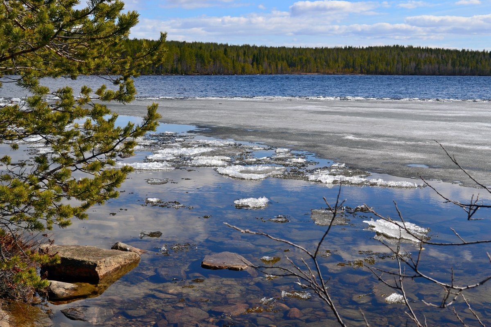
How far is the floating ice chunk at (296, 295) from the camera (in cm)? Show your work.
Opposite edges: (281, 294), (311, 296)
Real span: about 33.4 cm
Span in the image = sqrt((311 - 281)^2 + (296 - 294)^2) = 30 px
Focal length: about 460 px
Depth = focal length * real span / span in the image = 460 * 33.4 / 30 = 512.1 cm
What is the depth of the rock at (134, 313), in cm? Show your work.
Opposite edges: (125, 314), (146, 312)
Real span: about 21.3 cm
Span in the image = sqrt((146 - 125)^2 + (314 - 312)^2) = 21 px
Depth = focal length * real span / span in the image = 460 * 21.3 / 21 = 466.6 cm
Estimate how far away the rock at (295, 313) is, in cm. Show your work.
Opposite edges: (286, 314), (302, 314)
Real span: about 16.4 cm
Span in the image = 302 - 286 = 16 px
Depth = focal length * real span / span in the image = 460 * 16.4 / 16 = 471.5 cm
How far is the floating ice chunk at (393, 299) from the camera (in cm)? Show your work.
Opposite edges: (384, 299), (404, 299)
Real span: about 21.8 cm
Span in the image = 404 - 384 = 20 px
Depth = focal length * real span / span in the image = 460 * 21.8 / 20 = 501.4 cm
